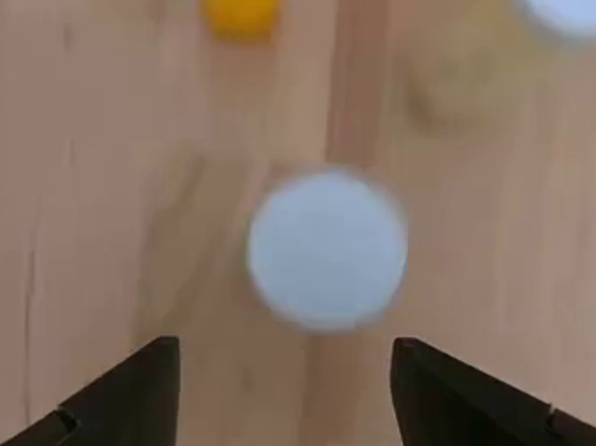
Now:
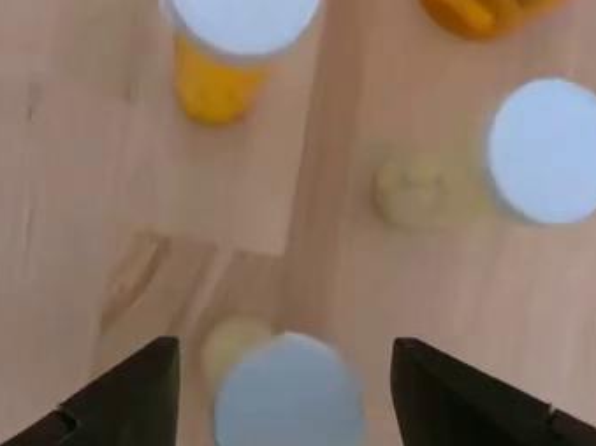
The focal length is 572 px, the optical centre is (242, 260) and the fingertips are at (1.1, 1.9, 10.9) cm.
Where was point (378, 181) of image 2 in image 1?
[415, 78]
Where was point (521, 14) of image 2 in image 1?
out of view
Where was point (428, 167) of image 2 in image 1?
[462, 47]
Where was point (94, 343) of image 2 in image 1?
[140, 255]
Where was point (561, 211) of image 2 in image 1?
out of view
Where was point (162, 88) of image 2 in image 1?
[191, 5]
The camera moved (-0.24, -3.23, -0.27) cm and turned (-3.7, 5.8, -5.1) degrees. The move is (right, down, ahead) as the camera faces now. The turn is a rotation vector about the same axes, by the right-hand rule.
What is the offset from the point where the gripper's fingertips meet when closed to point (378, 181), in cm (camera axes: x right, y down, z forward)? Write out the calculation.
Match in image 1: (415, 78)
Lens distortion: small
Corrected for the turn = (415, 78) rotated by (3.7, -5.8, 5.1) degrees = (373, 56)
Parallax in y = 56 − 181 = -125 px
Pixels from centre = 56 − 260 = -204 px
Depth = (focal length × move down − pixels from centre × move ahead) ÷ parallax = (572 × (-3.23) − (-204) × (-0.27)) ÷ (-125) = (-1847.56 − 55.08) ÷ (-125) = -1902.64 ÷ (-125) = 15.2 cm
Right of the camera = (x − centre x) × depth ÷ focal length = (378 − 242) × 15.2 ÷ 572 = 3.6 cm
Down from the camera = (y − centre y) × depth ÷ focal length = (181 − 260) × 15.2 ÷ 572 = -2.1 cm
Offset = (right, down, depth) − fingertips = (3.6, -2.1, 15.2) − (1.1, 1.9, 10.9) = (2.5, -4.0, 4.3) cm
Would closing now pinch that exact spot? no
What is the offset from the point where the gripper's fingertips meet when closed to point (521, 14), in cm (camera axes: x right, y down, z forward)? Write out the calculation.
Match in image 1: out of view, so can't triangulate
Depth by eye ≈ 15.2 cm
Right of the camera = (x − centre x) × depth ÷ focal length = (521 − 242) × 15.2 ÷ 572 = 7.4 cm
Down from the camera = (y − centre y) × depth ÷ focal length = (14 − 260) × 15.2 ÷ 572 = -6.5 cm
Offset = (right, down, depth) − fingertips = (7.4, -6.5, 15.2) − (1.1, 1.9, 10.9) = (6.3, -8.4, 4.3) cm
Would closing now pinch that exact spot? no
